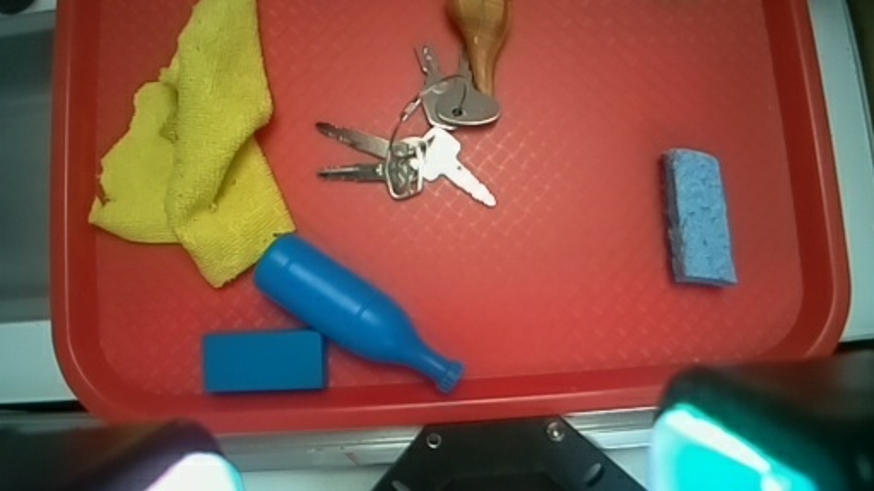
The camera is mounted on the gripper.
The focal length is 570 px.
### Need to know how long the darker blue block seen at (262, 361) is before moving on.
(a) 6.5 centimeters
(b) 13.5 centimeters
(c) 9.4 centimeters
a

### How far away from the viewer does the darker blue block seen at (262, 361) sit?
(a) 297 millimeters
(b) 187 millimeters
a

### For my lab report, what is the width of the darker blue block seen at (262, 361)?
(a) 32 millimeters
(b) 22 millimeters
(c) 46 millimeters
a

